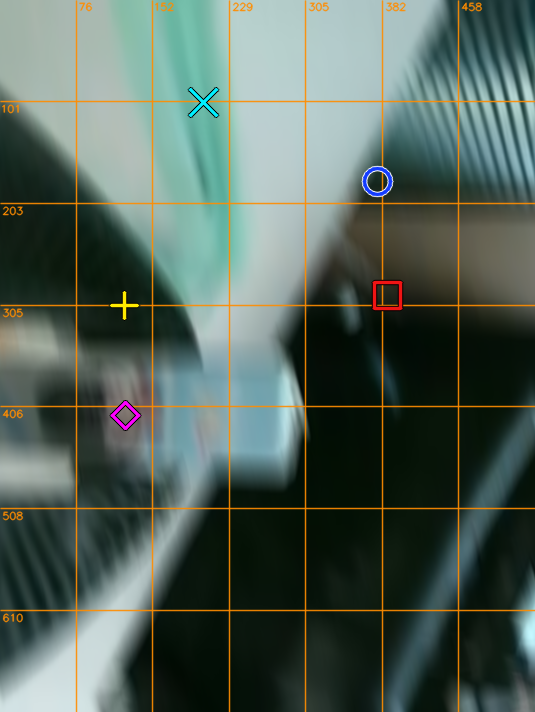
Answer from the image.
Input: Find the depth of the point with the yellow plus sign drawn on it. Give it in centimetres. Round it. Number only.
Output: 12
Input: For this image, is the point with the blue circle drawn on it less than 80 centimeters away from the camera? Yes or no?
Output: no
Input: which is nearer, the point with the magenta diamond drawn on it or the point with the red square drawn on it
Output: point with the magenta diamond drawn on it
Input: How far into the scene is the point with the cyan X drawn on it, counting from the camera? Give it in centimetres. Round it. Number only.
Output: 48
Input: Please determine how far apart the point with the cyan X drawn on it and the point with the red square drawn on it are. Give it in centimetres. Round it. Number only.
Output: 120
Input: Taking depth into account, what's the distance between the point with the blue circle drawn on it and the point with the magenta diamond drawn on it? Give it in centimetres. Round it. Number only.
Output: 123
